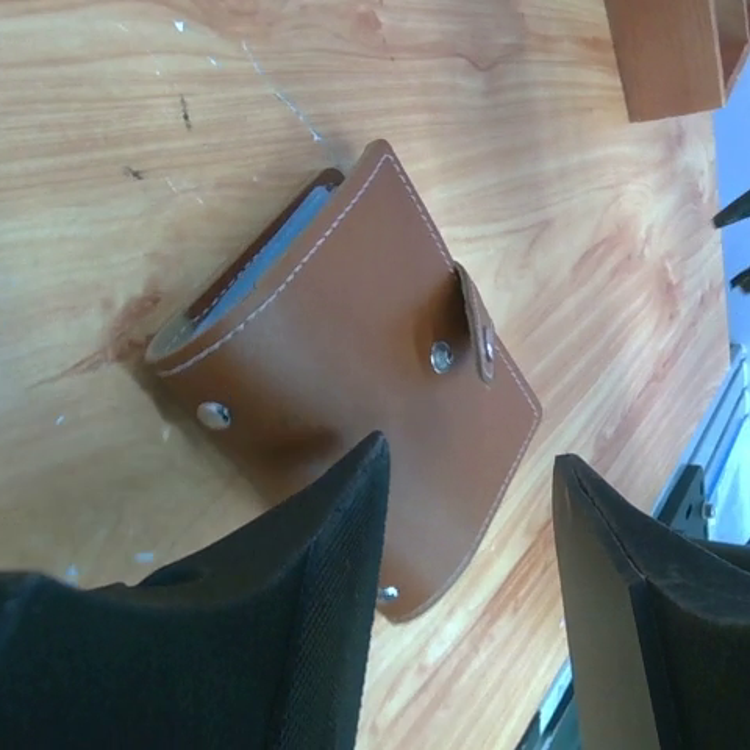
Prompt: Is the robot's tool lined up with the card holder located at column 335, row 344, allowing 2 inches of error?
Response: yep

Prompt: What is the projected distance from the fingertips to the card holder located at column 335, row 344 along the approach direction?
Response: approx. 0.7 inches

